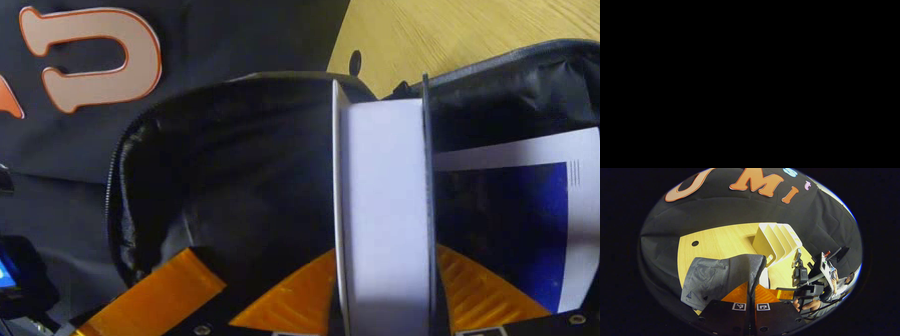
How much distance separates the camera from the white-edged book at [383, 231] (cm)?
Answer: 11.2 cm
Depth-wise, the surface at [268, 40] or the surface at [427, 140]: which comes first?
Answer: The surface at [427, 140]
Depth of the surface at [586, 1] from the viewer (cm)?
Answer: 12.2 cm
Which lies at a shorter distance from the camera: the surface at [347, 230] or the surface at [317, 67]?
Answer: The surface at [347, 230]
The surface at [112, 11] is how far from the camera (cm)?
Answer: 41.8 cm
